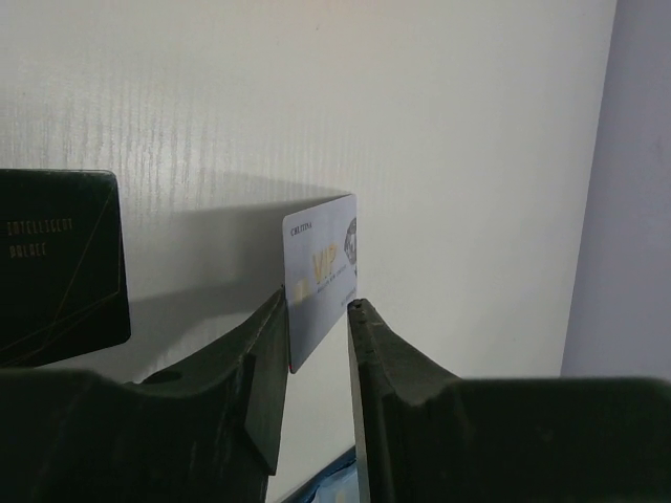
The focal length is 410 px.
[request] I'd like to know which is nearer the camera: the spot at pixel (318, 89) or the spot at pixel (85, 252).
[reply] The spot at pixel (85, 252).
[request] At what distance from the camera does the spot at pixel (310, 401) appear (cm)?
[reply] Roughly 20.0cm.
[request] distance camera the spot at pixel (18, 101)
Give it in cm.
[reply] Roughly 10.1cm.
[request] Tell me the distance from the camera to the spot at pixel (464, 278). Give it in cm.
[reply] Roughly 31.1cm.
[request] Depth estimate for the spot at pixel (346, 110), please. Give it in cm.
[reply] Roughly 19.0cm.
